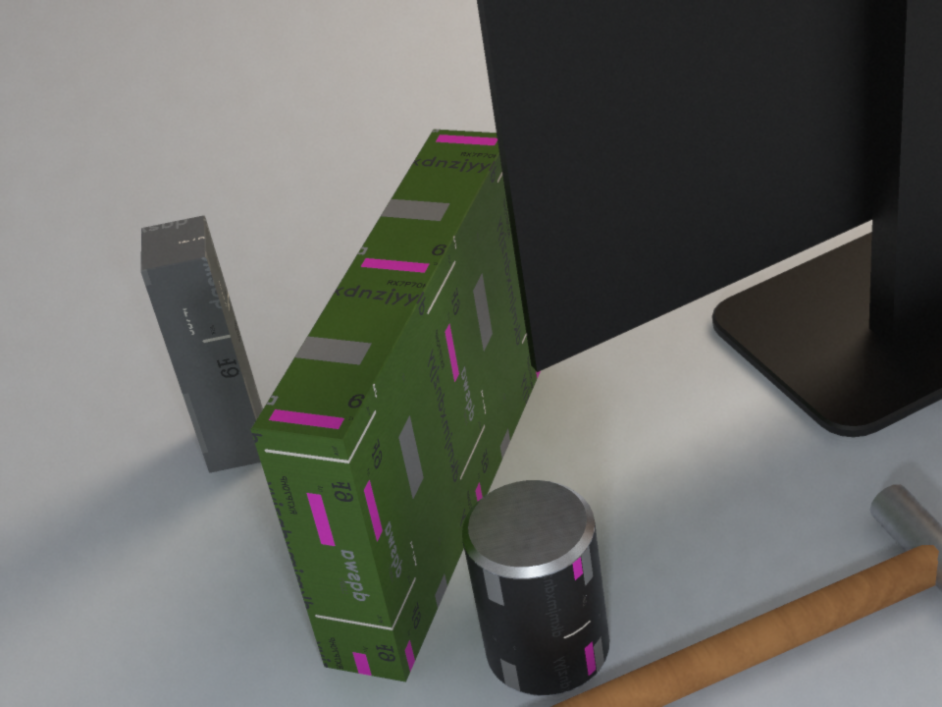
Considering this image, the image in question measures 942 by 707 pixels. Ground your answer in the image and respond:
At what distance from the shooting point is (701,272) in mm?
995

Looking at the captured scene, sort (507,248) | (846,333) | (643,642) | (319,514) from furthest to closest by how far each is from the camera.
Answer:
1. (846,333)
2. (507,248)
3. (643,642)
4. (319,514)

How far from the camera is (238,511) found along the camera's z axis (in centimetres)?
106.4

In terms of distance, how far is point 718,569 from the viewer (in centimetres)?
96.6

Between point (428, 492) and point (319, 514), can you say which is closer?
point (319, 514)

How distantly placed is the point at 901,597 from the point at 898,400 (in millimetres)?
174

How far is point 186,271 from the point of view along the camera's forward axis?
38.91 inches

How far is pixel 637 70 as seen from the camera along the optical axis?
88.4 centimetres

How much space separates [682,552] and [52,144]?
2.602 ft

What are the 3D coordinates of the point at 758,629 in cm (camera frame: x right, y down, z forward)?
(16.4, 15.8, 89.3)

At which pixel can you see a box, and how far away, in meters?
(400, 408), 0.877 meters

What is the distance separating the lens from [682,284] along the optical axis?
99.3cm

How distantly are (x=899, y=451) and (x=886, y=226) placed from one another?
14.8 centimetres

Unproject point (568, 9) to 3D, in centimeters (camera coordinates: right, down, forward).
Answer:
(5.2, -18.4, 83.9)

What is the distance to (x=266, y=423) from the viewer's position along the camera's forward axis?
2.702 feet

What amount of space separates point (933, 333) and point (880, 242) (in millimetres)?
89

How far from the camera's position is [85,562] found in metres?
1.046

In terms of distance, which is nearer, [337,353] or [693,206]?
[337,353]
